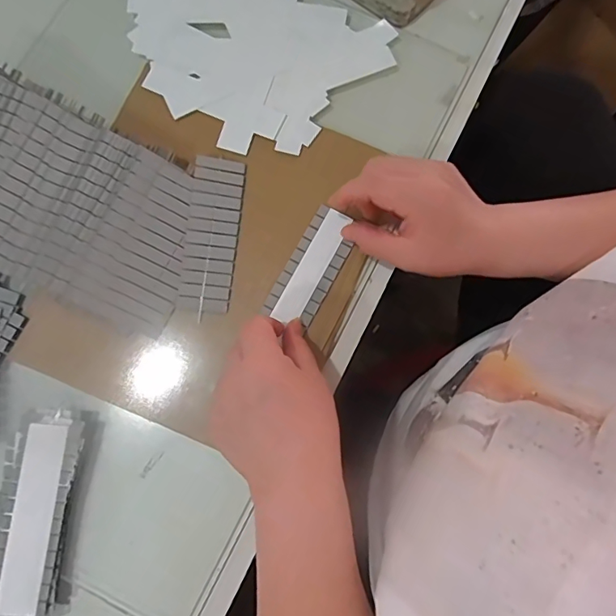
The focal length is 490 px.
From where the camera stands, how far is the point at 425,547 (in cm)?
26.8

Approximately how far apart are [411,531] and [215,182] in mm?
289

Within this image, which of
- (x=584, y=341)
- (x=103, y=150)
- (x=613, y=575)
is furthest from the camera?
(x=103, y=150)

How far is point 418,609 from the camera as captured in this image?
253mm

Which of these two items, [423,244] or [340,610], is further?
[423,244]

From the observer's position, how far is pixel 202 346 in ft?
1.26

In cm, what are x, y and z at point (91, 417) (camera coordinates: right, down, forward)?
(-16.4, 8.2, 38.2)

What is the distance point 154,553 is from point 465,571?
238mm

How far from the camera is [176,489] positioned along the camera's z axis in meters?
0.40

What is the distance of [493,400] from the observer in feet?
0.98

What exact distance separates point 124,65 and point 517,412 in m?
0.42

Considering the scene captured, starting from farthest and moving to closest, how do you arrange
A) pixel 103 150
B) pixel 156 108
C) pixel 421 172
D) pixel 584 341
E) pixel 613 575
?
pixel 156 108, pixel 103 150, pixel 421 172, pixel 584 341, pixel 613 575

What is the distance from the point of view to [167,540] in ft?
1.26

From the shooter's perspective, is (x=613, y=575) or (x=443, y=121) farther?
(x=443, y=121)

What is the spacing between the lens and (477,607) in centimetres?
23.0

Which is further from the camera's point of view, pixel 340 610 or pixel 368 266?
pixel 368 266

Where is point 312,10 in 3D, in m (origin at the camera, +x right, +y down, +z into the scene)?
(0.005, -0.266, 0.431)

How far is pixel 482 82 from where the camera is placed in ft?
1.42

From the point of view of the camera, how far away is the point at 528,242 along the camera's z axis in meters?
0.34

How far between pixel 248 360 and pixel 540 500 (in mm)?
179

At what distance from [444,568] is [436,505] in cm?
3.3

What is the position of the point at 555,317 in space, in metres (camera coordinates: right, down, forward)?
(0.150, 0.006, 0.295)

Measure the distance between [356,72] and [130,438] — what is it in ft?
1.17
